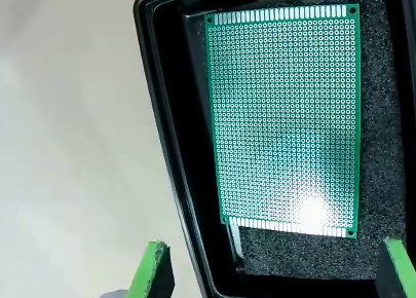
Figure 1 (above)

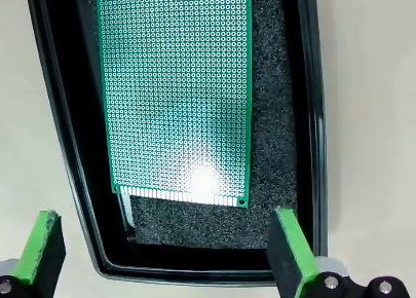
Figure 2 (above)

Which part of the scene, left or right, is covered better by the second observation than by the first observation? right
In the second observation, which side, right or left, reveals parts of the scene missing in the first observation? right
